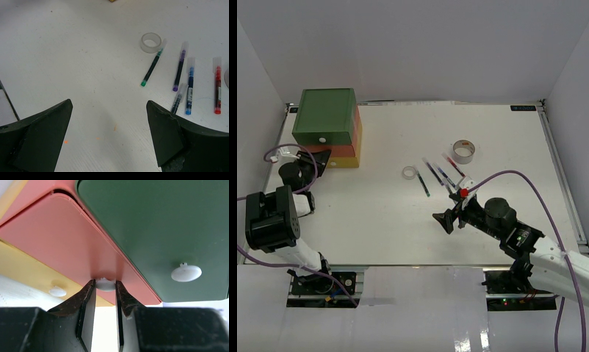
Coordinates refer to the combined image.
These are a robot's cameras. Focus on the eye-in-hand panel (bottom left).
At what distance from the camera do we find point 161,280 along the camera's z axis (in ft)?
0.449

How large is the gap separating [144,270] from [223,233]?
60mm

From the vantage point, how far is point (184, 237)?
0.288ft

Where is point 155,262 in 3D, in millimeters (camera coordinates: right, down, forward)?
(32, -3, 112)

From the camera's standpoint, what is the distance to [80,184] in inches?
2.51

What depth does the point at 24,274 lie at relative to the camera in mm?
155

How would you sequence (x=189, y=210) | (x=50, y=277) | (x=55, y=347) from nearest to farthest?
(x=55, y=347)
(x=189, y=210)
(x=50, y=277)

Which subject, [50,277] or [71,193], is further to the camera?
[50,277]

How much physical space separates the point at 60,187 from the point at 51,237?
39 millimetres

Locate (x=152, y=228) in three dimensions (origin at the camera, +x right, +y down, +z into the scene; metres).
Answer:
(0.022, -0.022, 0.083)

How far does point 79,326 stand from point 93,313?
2.29 inches

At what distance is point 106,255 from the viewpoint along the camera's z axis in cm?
11.0

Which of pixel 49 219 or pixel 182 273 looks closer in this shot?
pixel 49 219

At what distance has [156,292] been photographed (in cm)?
16.8

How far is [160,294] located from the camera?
171mm

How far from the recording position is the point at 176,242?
0.299 ft

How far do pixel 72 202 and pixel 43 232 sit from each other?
34 mm

